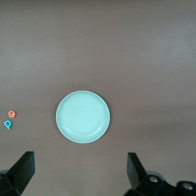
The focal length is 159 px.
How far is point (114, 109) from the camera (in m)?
0.601
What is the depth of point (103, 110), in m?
0.588
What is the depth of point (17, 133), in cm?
61.9
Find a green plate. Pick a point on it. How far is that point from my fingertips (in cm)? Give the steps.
Where the fingertips would meet: at (82, 156), depth ~ 16.4 cm
Green plate: at (83, 116), depth ~ 60.0 cm
Forward = object depth - fingertip depth = 60.0 - 16.4 = 43.6 cm
Right of the fingertips ~ -2.6 cm
Down from the fingertips ~ 1.0 cm
Total distance = sqrt(forward**2 + right**2 + down**2) = sqrt(43.6**2 + (-2.6)**2 + 1.0**2) = 43.7 cm
